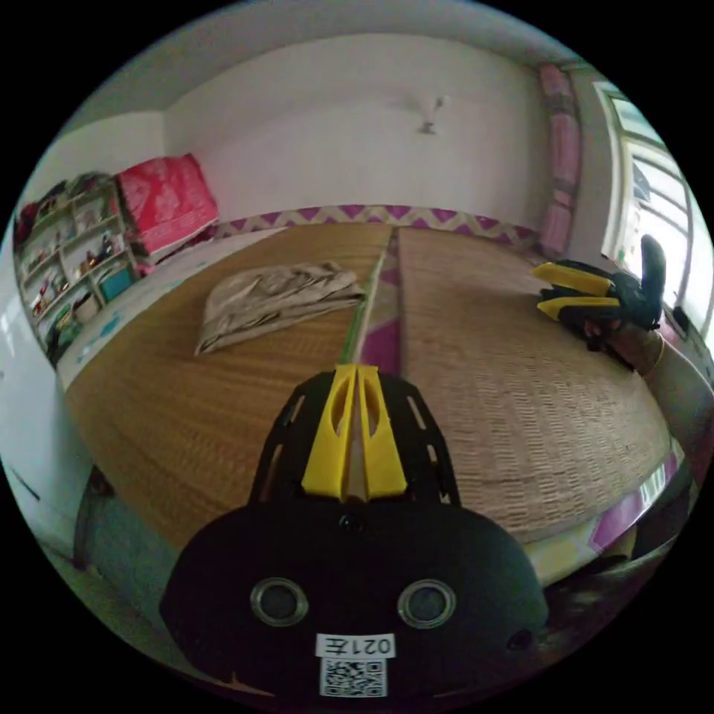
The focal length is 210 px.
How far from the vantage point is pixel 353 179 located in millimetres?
1407

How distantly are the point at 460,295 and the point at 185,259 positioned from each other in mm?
1868

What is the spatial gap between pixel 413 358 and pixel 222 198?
2.47 meters

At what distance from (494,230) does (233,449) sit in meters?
2.38

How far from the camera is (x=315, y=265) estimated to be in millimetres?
682

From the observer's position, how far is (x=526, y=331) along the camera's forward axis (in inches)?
18.48

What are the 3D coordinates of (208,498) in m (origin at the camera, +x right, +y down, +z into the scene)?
(-0.213, 0.187, 0.206)

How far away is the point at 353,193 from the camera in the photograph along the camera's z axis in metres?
1.50

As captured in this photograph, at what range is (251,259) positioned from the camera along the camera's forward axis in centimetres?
87.0

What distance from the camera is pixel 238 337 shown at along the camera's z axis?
0.42 meters

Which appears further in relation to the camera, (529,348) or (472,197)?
(472,197)

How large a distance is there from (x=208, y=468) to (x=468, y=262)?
3.841 ft

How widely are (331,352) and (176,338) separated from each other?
45.9cm

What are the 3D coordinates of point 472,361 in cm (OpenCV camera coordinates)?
(22.7, -0.7, 39.3)

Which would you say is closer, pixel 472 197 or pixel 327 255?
pixel 327 255

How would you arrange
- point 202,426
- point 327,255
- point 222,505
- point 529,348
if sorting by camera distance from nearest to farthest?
point 222,505
point 202,426
point 529,348
point 327,255

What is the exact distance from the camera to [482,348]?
1.374 feet

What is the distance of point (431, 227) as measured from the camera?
64.11 inches

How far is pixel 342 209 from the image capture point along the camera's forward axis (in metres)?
1.60

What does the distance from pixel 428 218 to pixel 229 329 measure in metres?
1.93

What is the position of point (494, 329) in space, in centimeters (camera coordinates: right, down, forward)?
(34.0, -8.8, 46.8)

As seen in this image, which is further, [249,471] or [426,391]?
[426,391]

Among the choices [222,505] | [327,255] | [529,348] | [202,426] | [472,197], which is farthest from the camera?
[472,197]
